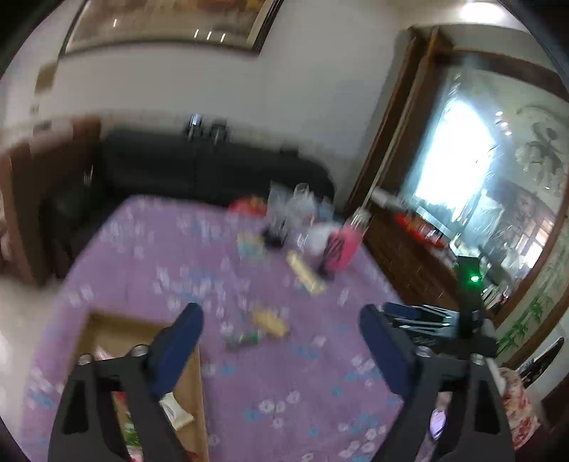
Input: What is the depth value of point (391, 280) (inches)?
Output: 47.3
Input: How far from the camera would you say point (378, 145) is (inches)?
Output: 58.7
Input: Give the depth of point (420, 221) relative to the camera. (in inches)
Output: 46.6
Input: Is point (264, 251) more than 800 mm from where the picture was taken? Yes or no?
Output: No
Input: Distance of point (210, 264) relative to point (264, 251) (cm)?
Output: 17.3
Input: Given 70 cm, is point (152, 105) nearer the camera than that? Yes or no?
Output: No
